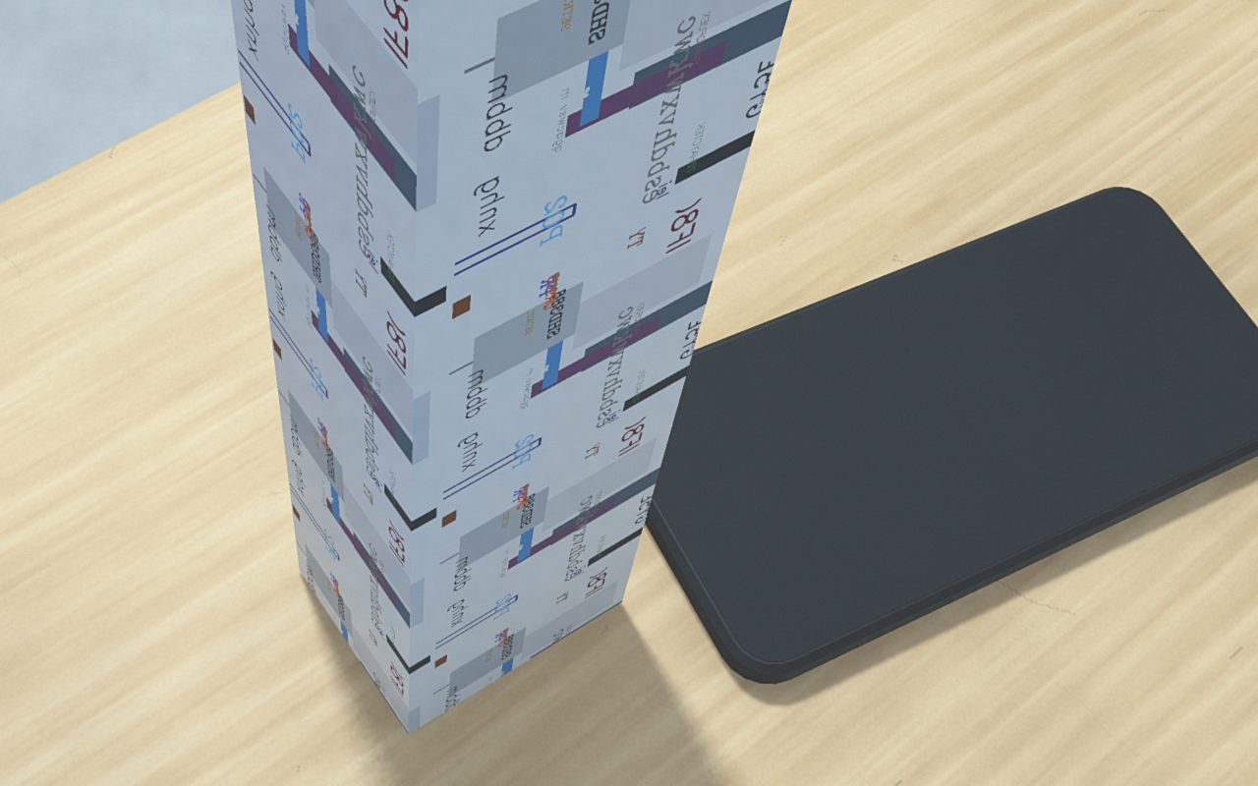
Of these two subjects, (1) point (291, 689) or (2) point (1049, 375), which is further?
(2) point (1049, 375)

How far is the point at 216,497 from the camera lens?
0.332 meters

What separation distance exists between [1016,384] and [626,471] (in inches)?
4.74

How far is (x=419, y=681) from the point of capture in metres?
0.292

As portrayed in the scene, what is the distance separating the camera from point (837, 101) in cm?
40.5

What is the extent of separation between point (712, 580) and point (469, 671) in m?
0.052

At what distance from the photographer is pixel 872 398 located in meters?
0.353

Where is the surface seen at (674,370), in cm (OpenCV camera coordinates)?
(0.7, -0.3, 25.2)

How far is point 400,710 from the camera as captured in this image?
307 mm

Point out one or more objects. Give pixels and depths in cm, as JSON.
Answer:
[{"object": "phone", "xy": [947, 428], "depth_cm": 35.1}]

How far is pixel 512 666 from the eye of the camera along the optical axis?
0.319 meters

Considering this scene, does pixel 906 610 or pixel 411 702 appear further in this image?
pixel 906 610

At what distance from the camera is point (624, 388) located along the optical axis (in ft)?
0.806

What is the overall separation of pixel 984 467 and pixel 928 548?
0.024 m

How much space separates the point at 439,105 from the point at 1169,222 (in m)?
0.268

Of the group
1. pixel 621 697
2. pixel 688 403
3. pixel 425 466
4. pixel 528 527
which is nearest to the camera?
pixel 425 466

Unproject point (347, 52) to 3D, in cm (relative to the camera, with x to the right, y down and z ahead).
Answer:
(-2.8, -3.4, 16.9)

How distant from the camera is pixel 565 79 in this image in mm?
172
